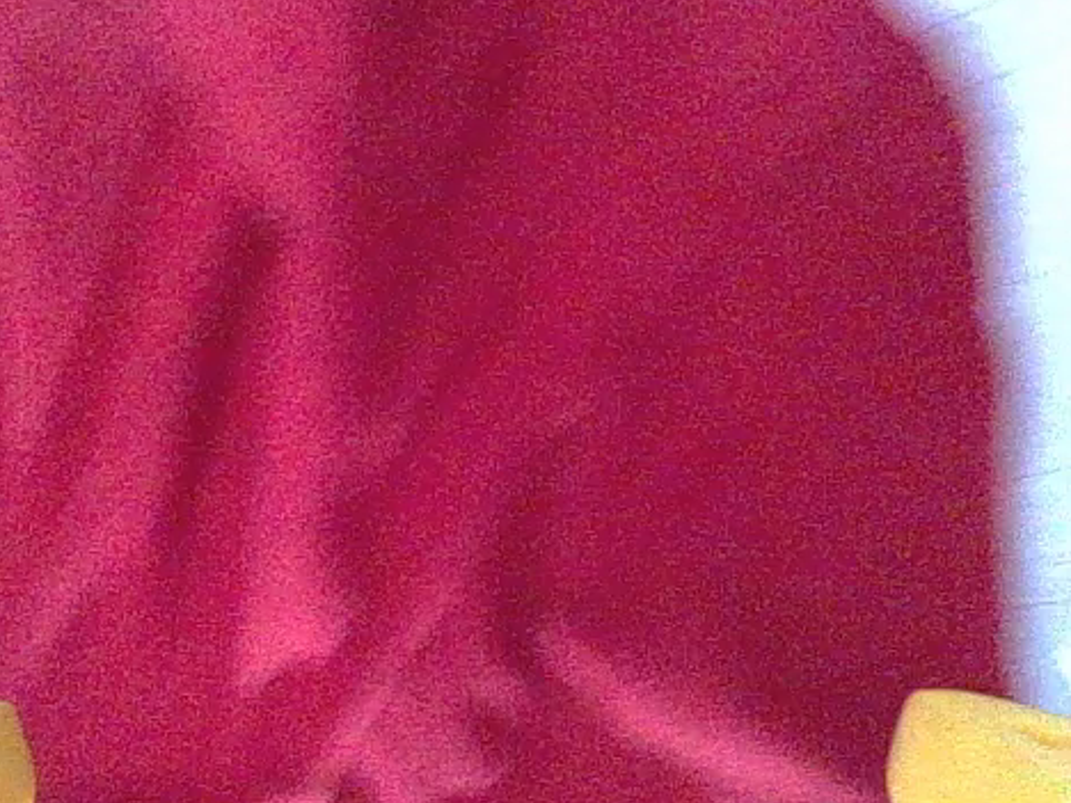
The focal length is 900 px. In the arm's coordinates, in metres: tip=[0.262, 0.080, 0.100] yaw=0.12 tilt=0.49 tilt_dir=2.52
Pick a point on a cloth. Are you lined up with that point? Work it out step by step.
Cloth: pixel (353, 328)
Spot straight below the gripper: (620, 532)
Gap right in the picture ≈ -0.056 m
Gap up in the picture ≈ 0.038 m
Picture right, in the arm's axes = (cos(yaw), sin(yaw)) = (cos(0.12), sin(0.12)) = (0.993, 0.120)
Picture up, in the arm's axes = (-sin(yaw), cos(yaw)) = (-0.120, 0.993)
Move = gap right × picture right + gap up × picture up = -0.056 × (0.993, 0.120) + 0.038 × (-0.120, 0.993) = (-0.060, 0.031) m
Goal = tip + move = (0.262, 0.080) + (-0.060, 0.031) = (0.202, 0.111) m
Distance to move = √((-0.060)² + 0.031²) = 0.068 m
Lined up (within 0.02 m)? 0.068 ≥ 0.02, so no
